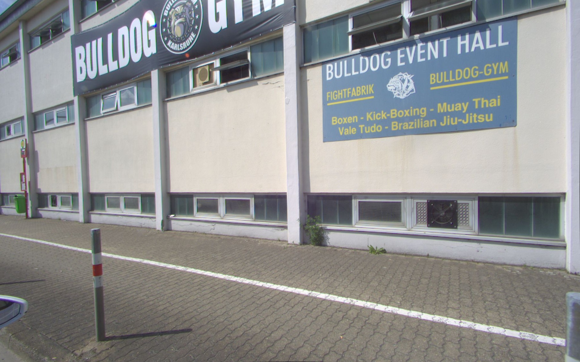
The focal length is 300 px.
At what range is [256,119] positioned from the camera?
6.56m

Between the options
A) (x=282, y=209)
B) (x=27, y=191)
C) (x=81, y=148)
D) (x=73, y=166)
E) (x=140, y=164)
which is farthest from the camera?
(x=27, y=191)

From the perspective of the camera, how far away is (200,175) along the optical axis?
7.51m

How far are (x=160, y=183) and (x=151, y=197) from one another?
2.92 feet

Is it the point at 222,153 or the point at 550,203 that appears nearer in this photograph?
the point at 550,203

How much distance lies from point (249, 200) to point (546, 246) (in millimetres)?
5201

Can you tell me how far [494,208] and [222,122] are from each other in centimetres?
568

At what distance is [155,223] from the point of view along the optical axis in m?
8.54

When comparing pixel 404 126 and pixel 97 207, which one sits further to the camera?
pixel 97 207

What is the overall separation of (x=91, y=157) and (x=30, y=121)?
191 inches

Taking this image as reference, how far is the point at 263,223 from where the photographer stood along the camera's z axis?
6503mm

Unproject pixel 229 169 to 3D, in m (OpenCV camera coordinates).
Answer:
(-1.44, -0.39, 7.02)

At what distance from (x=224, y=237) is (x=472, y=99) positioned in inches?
219

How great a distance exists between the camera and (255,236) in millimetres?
6657

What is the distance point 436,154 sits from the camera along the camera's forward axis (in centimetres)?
476

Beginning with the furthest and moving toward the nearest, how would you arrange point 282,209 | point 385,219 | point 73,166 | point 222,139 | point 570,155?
point 73,166, point 222,139, point 282,209, point 385,219, point 570,155

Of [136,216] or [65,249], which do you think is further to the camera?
[136,216]

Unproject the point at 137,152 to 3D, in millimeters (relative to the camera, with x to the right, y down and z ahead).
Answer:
(-4547, -986, 8844)

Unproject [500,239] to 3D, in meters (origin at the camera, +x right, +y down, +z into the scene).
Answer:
(3.06, 0.75, 4.32)

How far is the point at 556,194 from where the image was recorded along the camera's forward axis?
4.04m

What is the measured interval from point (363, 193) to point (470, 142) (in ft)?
6.01

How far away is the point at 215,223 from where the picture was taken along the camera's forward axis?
7.31 metres

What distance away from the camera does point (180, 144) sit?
7878 millimetres
